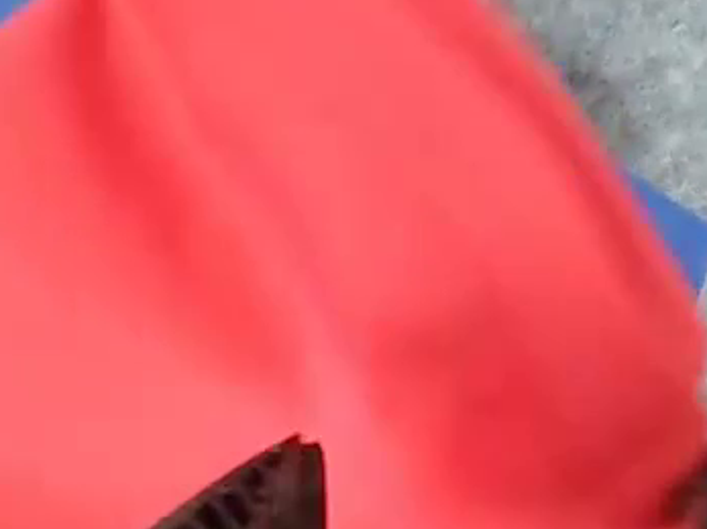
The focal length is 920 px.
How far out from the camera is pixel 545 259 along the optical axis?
0.168 metres

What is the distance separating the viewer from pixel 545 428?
0.563 ft

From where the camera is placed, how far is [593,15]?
0.197 meters

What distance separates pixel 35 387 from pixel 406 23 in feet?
0.308

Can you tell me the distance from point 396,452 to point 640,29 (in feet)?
0.337

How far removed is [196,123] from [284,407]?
5.4 centimetres

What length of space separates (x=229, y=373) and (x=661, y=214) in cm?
9.3

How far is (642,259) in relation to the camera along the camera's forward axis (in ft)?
0.556

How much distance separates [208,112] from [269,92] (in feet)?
0.038

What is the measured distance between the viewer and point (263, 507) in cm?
11.4

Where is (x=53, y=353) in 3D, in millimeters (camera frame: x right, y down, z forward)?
(-54, 16, 170)

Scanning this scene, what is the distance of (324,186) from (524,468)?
6.5 cm

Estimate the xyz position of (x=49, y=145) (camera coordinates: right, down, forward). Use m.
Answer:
(-0.053, -0.021, 0.168)

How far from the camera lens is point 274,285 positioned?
167 mm

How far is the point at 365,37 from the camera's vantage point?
169 mm

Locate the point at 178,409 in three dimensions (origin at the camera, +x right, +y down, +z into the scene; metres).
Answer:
(-0.033, 0.027, 0.173)

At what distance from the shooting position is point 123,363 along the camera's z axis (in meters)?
0.172

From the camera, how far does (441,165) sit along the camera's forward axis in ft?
0.560
